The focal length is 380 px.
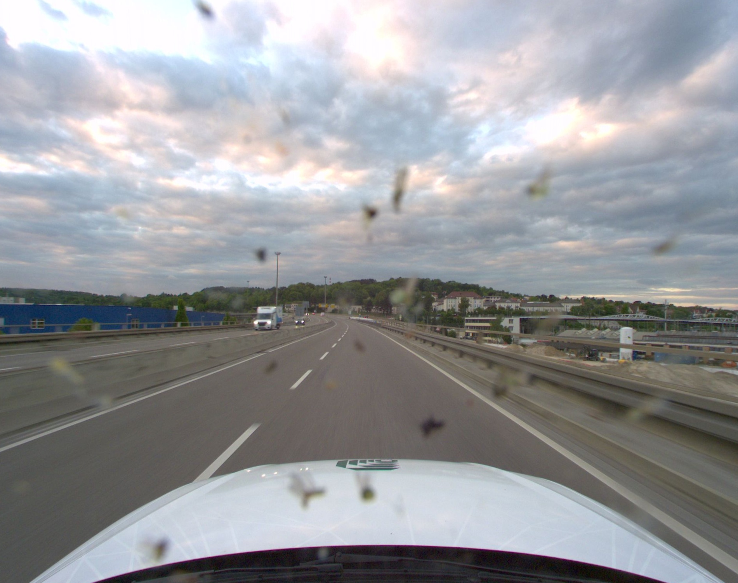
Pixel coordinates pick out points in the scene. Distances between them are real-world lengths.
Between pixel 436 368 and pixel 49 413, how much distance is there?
8975 mm

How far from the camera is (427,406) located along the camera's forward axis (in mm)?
6326

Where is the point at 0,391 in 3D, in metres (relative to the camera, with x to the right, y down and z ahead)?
(-5.70, 1.53, 5.62)

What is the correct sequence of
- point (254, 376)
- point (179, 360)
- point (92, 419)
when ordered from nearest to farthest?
point (92, 419)
point (254, 376)
point (179, 360)

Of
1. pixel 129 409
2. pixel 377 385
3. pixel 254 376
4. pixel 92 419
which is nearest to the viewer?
pixel 92 419

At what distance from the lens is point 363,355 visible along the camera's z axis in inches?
610

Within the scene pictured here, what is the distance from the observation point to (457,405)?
6.41m

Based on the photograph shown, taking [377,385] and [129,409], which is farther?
[377,385]

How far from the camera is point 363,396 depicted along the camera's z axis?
23.9 feet

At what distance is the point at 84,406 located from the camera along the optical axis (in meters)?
6.40

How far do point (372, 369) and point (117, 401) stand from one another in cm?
642

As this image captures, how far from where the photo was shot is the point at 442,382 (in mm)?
8737

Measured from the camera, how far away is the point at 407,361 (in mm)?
13068

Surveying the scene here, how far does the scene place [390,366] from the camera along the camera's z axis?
39.3 feet

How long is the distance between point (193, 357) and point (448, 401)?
9079mm

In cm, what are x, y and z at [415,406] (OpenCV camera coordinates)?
(79, 195, 635)

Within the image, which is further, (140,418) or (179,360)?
(179,360)

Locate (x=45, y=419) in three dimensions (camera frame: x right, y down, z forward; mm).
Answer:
(-4941, 1935, 5548)

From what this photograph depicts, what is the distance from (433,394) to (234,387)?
4.52 meters

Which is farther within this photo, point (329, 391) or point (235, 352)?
point (235, 352)

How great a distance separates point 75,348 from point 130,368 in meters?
13.2

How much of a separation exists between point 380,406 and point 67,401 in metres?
5.65

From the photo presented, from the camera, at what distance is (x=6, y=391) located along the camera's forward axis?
5.71m
